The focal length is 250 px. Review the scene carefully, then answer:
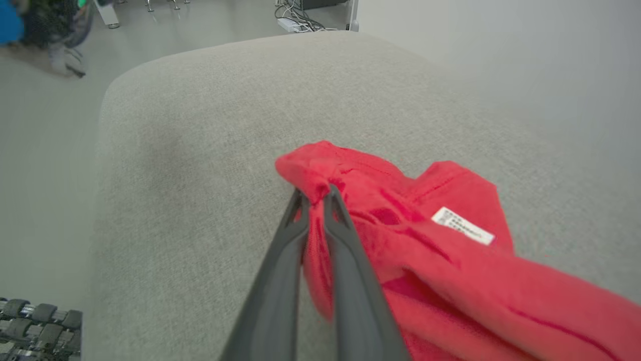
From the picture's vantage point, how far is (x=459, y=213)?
0.409 ft

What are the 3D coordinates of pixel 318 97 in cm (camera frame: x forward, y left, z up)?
(27.3, 0.0, 9.0)

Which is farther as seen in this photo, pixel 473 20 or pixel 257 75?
pixel 473 20

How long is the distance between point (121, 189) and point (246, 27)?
2012mm

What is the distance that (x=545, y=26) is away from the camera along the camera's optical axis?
0.446 metres

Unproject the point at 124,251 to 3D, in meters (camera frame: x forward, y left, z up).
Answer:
(0.161, 0.131, -0.049)

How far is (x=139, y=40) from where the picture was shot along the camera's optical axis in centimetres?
175.8

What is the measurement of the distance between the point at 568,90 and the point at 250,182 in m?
0.615

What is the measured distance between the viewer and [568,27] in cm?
41.6

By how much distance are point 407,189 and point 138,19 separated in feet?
9.155

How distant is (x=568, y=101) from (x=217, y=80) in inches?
24.73

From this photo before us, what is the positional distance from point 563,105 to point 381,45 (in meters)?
0.380

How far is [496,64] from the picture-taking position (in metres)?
0.546

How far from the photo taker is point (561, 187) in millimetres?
194

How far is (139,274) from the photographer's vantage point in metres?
0.149

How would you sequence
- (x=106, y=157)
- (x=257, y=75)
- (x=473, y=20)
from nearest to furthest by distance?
(x=106, y=157), (x=257, y=75), (x=473, y=20)

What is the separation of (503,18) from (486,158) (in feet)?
1.659

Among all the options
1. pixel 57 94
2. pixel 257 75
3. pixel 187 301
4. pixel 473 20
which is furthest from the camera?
pixel 57 94

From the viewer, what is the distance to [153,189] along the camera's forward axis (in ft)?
0.638

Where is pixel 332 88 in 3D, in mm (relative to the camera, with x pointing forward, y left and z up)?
(289, -17, 106)

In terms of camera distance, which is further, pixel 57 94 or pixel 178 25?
pixel 178 25

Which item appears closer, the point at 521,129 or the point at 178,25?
the point at 521,129

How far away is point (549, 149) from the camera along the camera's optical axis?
0.237 meters
